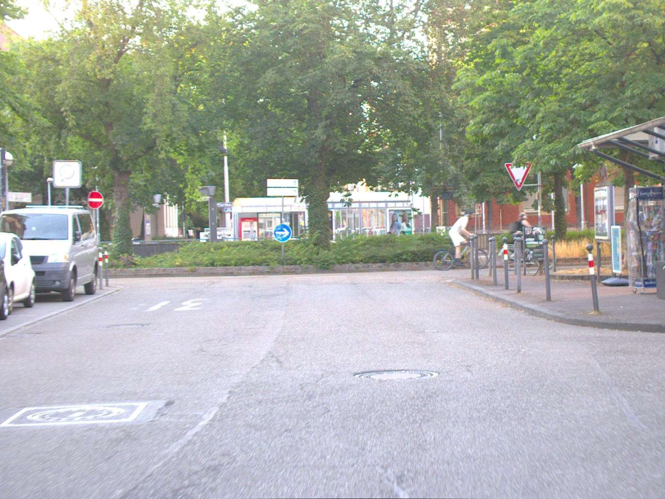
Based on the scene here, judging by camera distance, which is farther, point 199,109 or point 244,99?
point 244,99

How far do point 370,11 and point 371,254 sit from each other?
26.5 feet

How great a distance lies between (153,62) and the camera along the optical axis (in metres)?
45.2

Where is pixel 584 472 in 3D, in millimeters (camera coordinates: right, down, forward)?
(1528, 1341, 8621)

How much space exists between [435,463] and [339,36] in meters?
36.9

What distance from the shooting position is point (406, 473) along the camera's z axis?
861 centimetres

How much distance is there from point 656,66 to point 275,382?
18102 mm

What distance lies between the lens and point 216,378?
13725 mm

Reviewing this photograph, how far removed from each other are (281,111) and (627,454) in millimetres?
42097

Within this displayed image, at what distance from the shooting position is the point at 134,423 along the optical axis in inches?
433

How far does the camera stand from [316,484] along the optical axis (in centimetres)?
823

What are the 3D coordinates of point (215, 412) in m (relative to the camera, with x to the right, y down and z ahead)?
(-0.92, 1.27, 11.21)

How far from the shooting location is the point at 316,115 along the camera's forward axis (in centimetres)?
4786

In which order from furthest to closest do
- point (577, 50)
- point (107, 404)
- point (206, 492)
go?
point (577, 50)
point (107, 404)
point (206, 492)

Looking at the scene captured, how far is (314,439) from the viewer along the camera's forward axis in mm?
9799

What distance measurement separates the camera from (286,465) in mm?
8877

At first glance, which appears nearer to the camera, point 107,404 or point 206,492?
point 206,492

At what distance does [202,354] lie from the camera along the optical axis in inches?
656

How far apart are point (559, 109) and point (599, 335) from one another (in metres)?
12.3

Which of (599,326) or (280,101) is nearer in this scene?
(599,326)

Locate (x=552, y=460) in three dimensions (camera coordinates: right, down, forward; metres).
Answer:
(1.37, 1.30, 8.86)

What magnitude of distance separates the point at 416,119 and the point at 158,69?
332 inches

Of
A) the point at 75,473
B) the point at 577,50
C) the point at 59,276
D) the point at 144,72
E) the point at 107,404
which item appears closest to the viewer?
the point at 75,473
